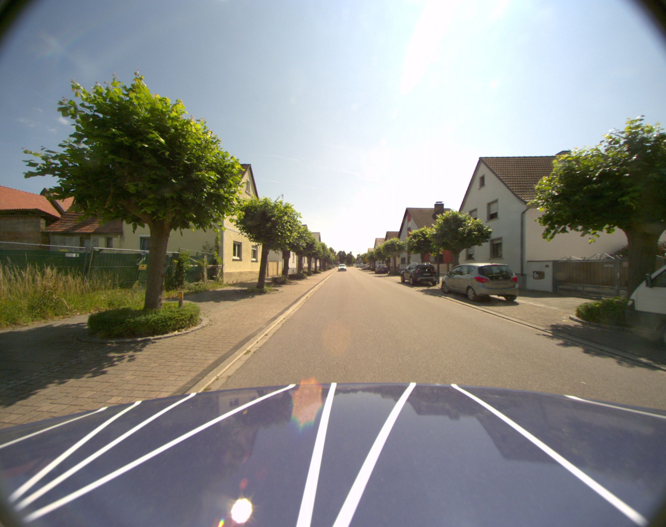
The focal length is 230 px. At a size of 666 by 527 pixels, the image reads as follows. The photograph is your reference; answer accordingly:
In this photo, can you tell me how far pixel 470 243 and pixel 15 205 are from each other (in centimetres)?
4612

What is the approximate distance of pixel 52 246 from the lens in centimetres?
1543

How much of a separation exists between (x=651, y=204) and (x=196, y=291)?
631 inches

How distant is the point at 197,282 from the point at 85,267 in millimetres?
5388

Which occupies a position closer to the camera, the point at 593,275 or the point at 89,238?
the point at 593,275

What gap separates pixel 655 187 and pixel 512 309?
4799mm

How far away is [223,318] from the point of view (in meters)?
7.12

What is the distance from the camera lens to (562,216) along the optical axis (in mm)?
6155

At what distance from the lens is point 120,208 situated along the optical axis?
437 cm

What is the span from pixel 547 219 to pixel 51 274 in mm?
13801

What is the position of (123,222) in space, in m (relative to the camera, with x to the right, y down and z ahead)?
(-4.36, -0.90, 4.84)

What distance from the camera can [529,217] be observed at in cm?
1330

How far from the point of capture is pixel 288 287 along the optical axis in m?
15.9

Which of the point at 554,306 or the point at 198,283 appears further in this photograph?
the point at 198,283

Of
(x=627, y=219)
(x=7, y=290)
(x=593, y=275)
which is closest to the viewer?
(x=7, y=290)

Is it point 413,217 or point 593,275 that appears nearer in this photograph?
point 593,275

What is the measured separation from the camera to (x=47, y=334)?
521cm

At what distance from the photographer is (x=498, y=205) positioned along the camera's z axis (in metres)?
15.8

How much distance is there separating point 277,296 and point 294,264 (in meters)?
24.9

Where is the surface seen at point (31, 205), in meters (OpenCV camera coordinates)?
(-36.34, -7.24, 28.09)

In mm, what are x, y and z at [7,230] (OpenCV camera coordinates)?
(-21307, -2278, 15236)

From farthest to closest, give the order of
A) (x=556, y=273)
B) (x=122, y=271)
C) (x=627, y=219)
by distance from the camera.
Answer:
(x=556, y=273)
(x=122, y=271)
(x=627, y=219)

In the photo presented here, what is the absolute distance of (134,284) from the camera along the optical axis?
357 inches
